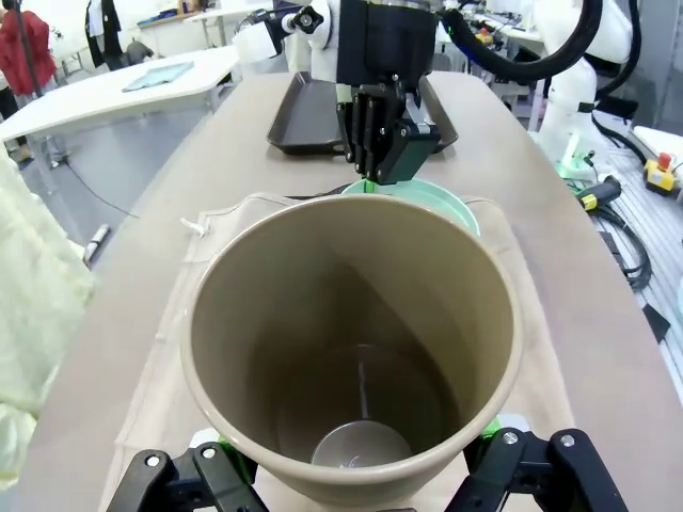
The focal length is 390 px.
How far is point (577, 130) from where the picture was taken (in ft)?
2.400

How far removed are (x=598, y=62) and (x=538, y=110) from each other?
655 mm

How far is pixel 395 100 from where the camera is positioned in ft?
0.837

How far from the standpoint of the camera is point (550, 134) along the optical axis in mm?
783

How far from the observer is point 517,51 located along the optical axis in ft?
6.599

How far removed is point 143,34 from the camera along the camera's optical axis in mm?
3436

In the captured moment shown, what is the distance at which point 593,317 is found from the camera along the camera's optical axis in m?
0.324

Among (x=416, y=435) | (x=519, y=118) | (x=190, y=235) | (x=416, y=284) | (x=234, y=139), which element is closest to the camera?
(x=416, y=284)

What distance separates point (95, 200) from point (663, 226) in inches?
109.24

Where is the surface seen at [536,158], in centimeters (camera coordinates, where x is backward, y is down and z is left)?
(-54.9, -16.6, -31.4)

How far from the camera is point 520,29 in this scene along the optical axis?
6.167 ft

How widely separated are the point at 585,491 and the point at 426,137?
235mm

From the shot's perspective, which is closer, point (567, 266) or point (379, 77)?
point (379, 77)

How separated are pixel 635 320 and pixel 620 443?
0.477 feet

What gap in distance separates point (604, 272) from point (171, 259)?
0.486m

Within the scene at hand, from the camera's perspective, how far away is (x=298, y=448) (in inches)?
6.50

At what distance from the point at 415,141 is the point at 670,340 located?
55.2 cm

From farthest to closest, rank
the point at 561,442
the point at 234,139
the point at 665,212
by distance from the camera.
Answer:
the point at 665,212 > the point at 234,139 > the point at 561,442

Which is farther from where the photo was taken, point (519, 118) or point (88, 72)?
point (88, 72)

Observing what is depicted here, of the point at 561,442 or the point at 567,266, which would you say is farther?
the point at 567,266

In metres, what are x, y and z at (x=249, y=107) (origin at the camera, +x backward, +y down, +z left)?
(-0.725, -0.312, 0.182)

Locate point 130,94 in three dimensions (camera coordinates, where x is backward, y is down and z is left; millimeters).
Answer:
(-1002, -521, 647)

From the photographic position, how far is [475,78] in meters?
0.861
